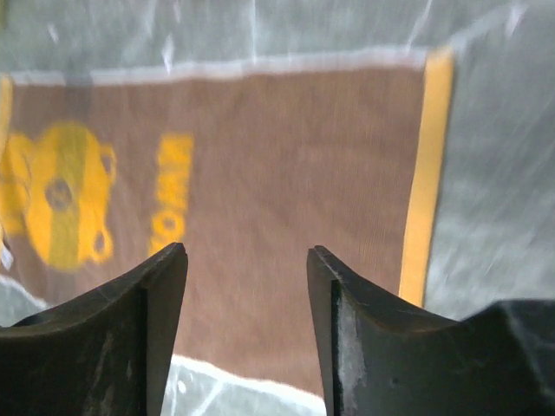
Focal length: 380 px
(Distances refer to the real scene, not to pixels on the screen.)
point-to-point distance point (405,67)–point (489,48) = 47 millimeters
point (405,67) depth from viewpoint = 247 millimeters
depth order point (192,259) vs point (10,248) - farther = Point (10,248)
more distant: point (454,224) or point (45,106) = Point (45,106)
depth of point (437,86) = 238 millimeters
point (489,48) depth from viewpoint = 226 millimeters
